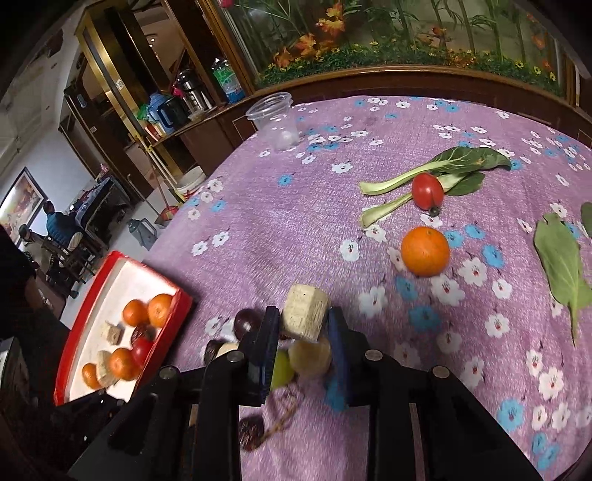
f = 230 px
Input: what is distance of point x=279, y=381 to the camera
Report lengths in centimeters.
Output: 12.6 cm
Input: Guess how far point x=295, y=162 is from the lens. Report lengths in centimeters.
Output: 30.7 cm
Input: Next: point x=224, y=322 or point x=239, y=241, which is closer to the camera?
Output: point x=224, y=322
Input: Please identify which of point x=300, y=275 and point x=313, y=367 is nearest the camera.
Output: point x=313, y=367
